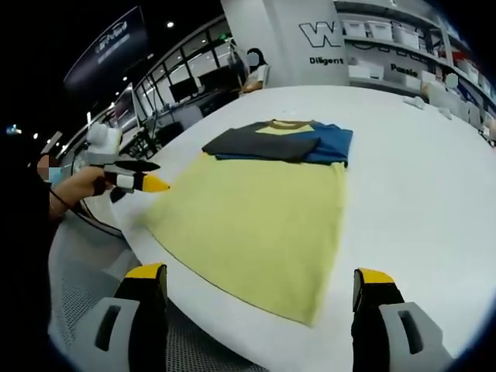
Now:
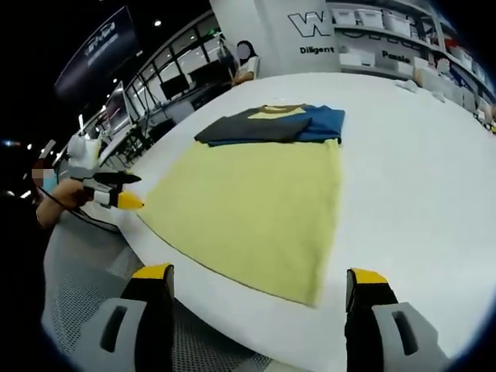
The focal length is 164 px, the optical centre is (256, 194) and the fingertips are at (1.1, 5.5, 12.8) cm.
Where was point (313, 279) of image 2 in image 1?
[312, 300]
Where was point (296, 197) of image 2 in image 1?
[301, 220]
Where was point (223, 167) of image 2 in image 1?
[230, 183]
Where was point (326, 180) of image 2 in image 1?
[331, 204]
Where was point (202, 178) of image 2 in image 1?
[209, 193]
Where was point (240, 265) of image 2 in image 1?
[242, 283]
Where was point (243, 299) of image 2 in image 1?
[243, 314]
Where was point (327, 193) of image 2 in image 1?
[331, 218]
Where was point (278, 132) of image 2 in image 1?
[286, 150]
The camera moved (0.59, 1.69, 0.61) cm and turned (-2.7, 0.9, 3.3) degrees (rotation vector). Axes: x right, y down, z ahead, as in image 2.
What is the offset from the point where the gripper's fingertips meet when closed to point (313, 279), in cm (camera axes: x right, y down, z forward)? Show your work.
Same point in image 1: (312, 300)
Lens distortion: too large to triangulate
Depth ≈ 12.9 cm
Right of the camera ≈ 5.1 cm
Down from the camera ≈ 7.8 cm
Offset = (right, down, depth) - fingertips = (5.1, 7.8, 12.9) - (1.1, 5.5, 12.8) = (4.0, 2.3, 0.1) cm
Between the fingers? no
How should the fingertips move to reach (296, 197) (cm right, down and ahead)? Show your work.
Same point in image 1: (301, 220)
Lens distortion: small
Corrected for the turn = (301, 220) rotated by (2.7, -0.9, -3.3) degrees = (299, 210)
Parallax in y = 210 - 197 = 13 px
Pixels from centre = 210 - 194 = 16 px
Depth = (focal length × move down - pixels from centre × move ahead) / parallax = (164 × 1.69 - 16 × 0.61) / 13 = (277.16 - 9.76) / 13 = 267.4 / 13 = 20.6 cm
Right of the camera = (x - centre x) × depth / focal length = (296 - 256) × 20.6 / 164 = 5.0 cm
Down from the camera = (y - centre y) × depth / focal length = (197 - 194) × 20.6 / 164 = 0.4 cm
Offset = (right, down, depth) - fingertips = (5.0, 0.4, 20.6) - (1.1, 5.5, 12.8) = (3.9, -5.1, 7.8) cm
Between the fingers? no
